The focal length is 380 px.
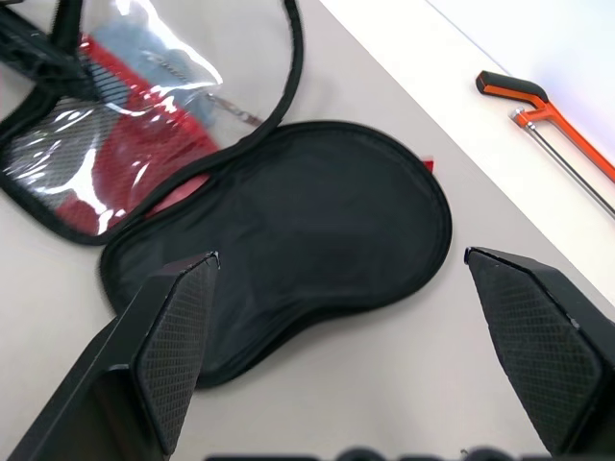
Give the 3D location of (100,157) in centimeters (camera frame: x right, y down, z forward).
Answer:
(-14.3, -5.2, 26.6)

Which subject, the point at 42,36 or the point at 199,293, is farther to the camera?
the point at 42,36

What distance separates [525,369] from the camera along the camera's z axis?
77 mm

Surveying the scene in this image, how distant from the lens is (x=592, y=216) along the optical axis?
0.413 metres

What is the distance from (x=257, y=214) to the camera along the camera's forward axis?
10.89 inches

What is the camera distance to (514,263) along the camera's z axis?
0.082 metres

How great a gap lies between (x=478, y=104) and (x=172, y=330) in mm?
507

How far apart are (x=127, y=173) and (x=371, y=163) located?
194 mm

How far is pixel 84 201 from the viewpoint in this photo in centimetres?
25.4

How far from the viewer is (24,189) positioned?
24.8 cm

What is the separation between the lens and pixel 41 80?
0.809 ft

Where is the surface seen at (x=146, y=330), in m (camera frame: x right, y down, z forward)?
(-0.026, 0.017, 0.064)

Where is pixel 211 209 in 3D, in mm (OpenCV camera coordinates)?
(-64, -15, 269)

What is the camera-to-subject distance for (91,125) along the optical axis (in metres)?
0.270

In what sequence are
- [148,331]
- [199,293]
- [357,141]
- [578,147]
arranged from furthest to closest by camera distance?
1. [578,147]
2. [357,141]
3. [199,293]
4. [148,331]

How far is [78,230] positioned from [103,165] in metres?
0.050

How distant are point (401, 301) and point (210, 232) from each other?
141 millimetres

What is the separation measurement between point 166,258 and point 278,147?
12.4 cm

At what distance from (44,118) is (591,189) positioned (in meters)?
0.546

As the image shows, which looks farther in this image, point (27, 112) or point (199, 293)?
point (27, 112)

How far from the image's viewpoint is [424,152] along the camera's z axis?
0.359 m

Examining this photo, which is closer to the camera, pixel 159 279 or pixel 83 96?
pixel 159 279

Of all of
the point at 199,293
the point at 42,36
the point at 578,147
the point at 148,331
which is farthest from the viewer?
the point at 578,147
